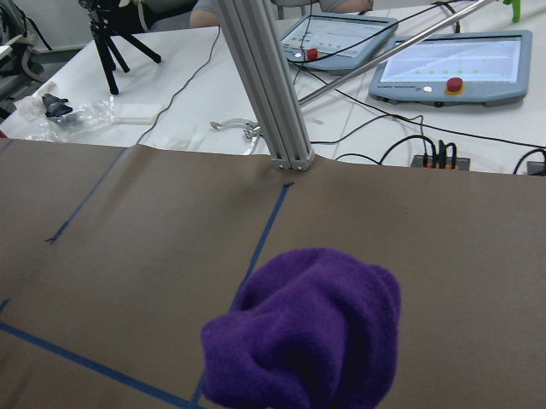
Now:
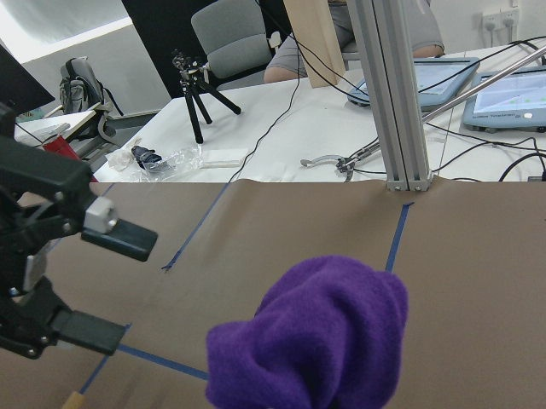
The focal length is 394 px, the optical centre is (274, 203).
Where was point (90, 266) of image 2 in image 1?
out of view
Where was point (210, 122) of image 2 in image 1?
[127, 70]
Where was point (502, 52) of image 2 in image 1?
[421, 13]
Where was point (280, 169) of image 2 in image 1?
[190, 131]
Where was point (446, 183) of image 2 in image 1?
[326, 164]
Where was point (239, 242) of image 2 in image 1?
[125, 216]
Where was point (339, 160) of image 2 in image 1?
[248, 125]
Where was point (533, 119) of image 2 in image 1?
[432, 93]
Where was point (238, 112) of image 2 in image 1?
[158, 61]
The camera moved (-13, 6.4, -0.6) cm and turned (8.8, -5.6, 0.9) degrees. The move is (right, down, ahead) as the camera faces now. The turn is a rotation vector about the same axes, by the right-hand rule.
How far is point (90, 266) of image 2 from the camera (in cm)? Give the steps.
Match in image 1: out of view, so can't triangulate
Depth ≈ 83.6 cm
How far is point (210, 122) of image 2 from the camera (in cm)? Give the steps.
Match in image 1: (127, 70)
Lens distortion: small
Corrected for the turn = (127, 70) rotated by (-8.8, 5.6, -0.9) degrees = (173, 139)
Parallax in x = 173 - 210 = -37 px
Pixels from centre = 173 - 274 = -101 px
Depth = (focal length × move right - pixels from centre × move ahead) / parallax = (394 × (-13) - (-101) × (-0.6)) / (-37) = (-5122 - 60.6) / (-37) = -5182.6 / (-37) = 140.1 cm
